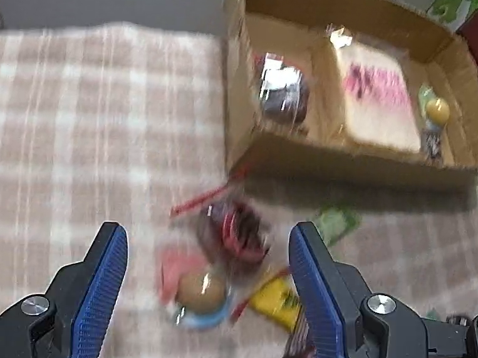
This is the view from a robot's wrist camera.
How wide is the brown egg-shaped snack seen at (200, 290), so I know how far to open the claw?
2.9 centimetres
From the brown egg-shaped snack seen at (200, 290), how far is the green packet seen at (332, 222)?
11.2 centimetres
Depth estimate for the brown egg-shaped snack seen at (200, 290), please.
20.4 centimetres
